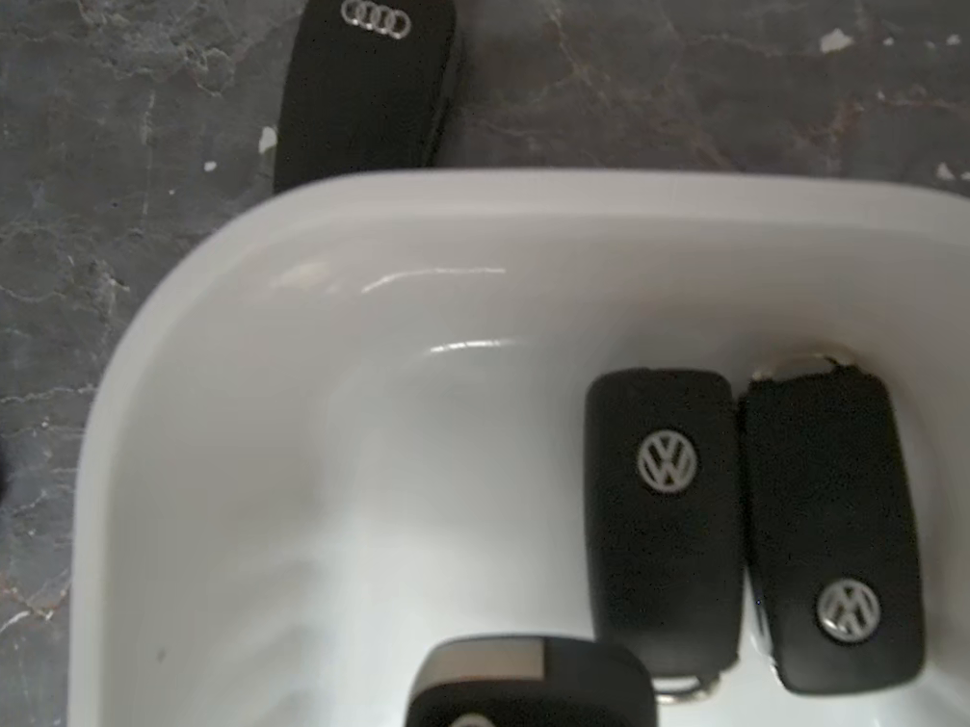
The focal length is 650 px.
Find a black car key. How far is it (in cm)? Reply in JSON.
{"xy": [837, 578], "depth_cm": 13.2}
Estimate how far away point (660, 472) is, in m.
0.134
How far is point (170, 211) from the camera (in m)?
0.164
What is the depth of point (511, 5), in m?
0.154
